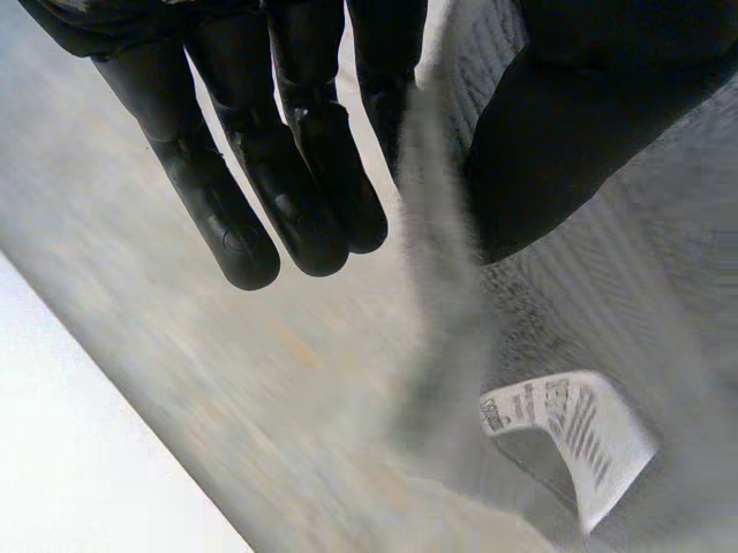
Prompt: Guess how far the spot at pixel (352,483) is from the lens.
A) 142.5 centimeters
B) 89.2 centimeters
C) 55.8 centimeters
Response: C

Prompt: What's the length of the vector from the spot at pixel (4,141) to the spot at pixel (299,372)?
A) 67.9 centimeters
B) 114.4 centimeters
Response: A

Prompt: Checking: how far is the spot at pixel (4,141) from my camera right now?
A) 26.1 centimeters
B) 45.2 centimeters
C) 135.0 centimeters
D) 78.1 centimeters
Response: D

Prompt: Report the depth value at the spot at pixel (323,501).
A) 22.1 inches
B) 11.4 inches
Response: A

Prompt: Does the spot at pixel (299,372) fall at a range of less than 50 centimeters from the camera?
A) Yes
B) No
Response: B

